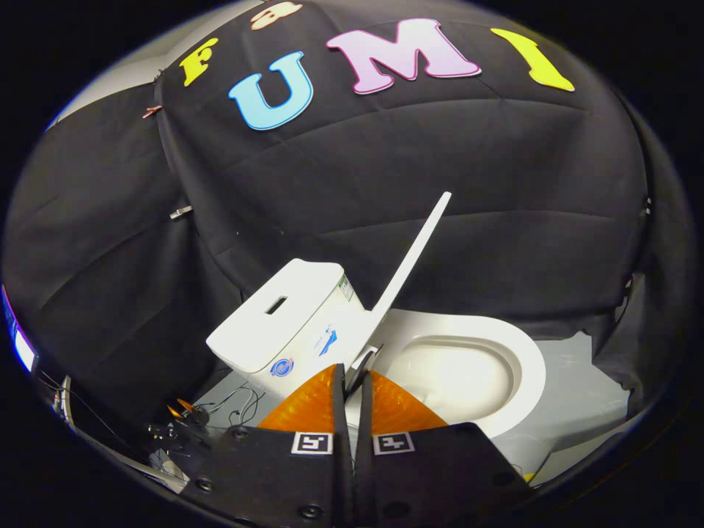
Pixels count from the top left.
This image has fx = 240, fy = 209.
Depth reading at the spot at (330,286)? Reply in plain English.
Depth: 57.7cm.
Depth reading at the white ceramic toilet at (523,367)? Reply in plain English.
Depth: 32.8cm.
Depth reading at the spot at (484,166)? Reply in plain English.
Depth: 50.8cm.
Depth reading at the spot at (240,255)? Reply in plain English.
Depth: 117.3cm.
Depth reading at the spot at (164,185)? Reply in plain English.
Depth: 83.7cm.
Depth reading at the white cistern at (277,315)? Reply in plain English.
Depth: 50.0cm.
Is the spot at (210,314) less than 74cm from the camera? Write 1 for yes and 0 for no.
0
